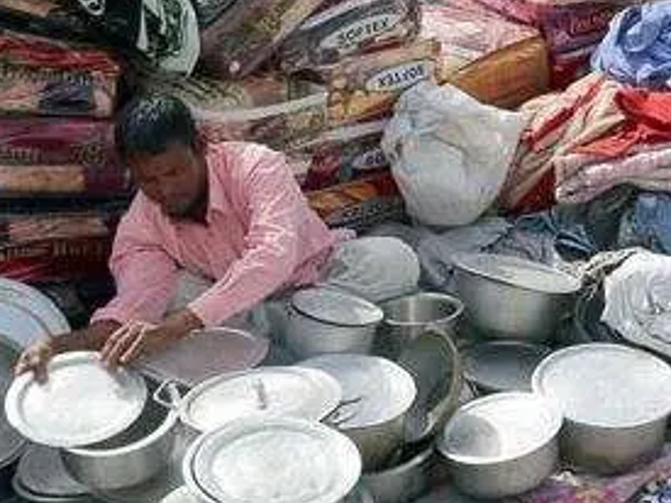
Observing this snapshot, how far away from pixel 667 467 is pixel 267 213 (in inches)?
46.7

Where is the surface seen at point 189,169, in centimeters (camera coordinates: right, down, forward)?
(-36, -20, 276)

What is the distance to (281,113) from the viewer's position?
3504 millimetres

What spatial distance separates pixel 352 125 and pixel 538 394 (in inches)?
46.3

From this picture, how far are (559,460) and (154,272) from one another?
3.71ft

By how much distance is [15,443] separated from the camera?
8.79ft

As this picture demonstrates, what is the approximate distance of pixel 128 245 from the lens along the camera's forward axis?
294cm

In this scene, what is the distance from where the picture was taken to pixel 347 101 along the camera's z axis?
367cm

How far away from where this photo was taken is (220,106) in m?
3.40

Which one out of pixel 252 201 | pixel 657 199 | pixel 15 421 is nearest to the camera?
pixel 15 421

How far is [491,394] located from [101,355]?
1059mm

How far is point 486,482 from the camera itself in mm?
2743

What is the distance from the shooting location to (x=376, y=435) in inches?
101

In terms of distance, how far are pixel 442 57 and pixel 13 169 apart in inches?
72.3

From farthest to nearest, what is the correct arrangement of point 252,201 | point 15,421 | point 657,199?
point 657,199, point 252,201, point 15,421

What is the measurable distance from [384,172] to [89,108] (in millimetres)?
1099

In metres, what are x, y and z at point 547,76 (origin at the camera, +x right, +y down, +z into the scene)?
(0.84, -0.71, 4.61)

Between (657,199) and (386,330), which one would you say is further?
(657,199)

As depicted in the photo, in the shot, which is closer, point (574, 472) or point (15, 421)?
point (15, 421)

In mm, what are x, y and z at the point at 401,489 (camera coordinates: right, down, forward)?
(148, 556, 2725)

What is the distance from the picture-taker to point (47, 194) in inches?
127

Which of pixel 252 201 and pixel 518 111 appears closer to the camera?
pixel 252 201

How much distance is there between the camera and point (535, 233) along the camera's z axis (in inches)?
149
